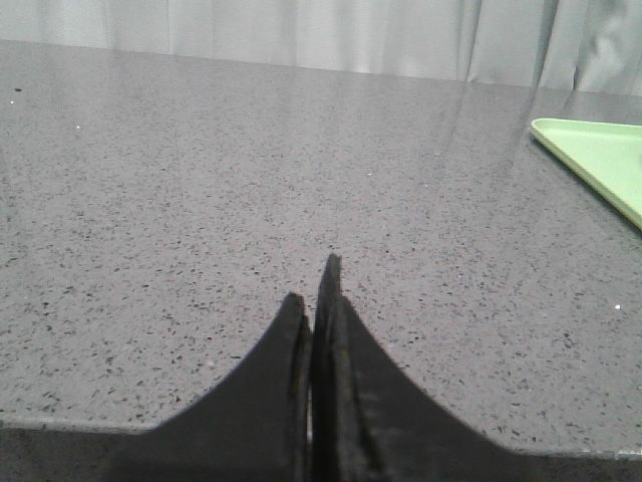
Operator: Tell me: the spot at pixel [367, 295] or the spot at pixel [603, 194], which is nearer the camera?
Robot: the spot at pixel [367, 295]
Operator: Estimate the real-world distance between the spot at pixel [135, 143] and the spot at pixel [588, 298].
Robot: about 343 millimetres
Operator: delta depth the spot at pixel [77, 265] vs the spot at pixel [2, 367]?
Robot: about 61 millimetres
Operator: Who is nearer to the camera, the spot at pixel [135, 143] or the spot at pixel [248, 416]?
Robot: the spot at pixel [248, 416]
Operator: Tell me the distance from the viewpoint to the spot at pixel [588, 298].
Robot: about 261 millimetres
